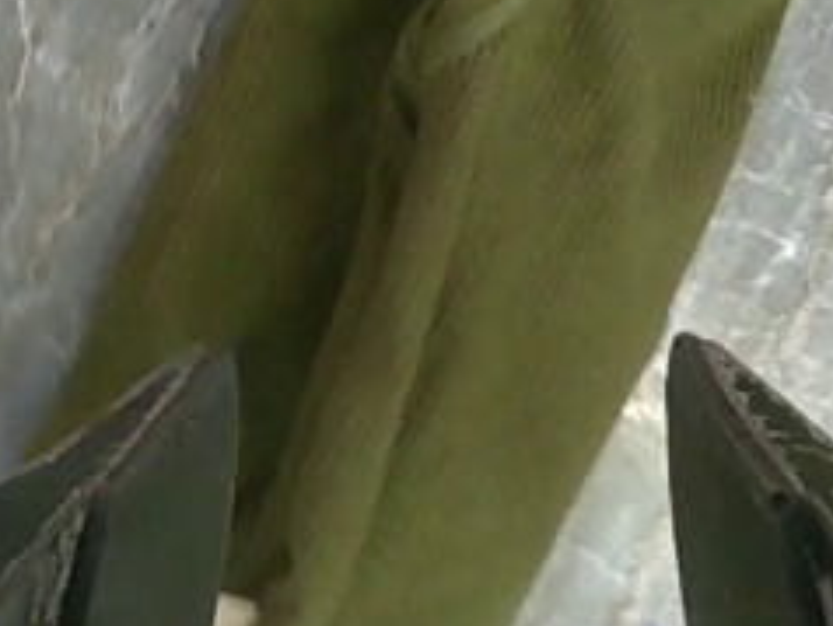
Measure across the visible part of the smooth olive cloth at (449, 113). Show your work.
Real size ~ 8.6 cm
Edges: (241, 14), (702, 234)
Apparent size = sqrt((702 - 241)**2 + (234 - 14)**2) = 511 px
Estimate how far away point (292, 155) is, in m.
0.215
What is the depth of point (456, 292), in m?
0.211
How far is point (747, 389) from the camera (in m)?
0.126
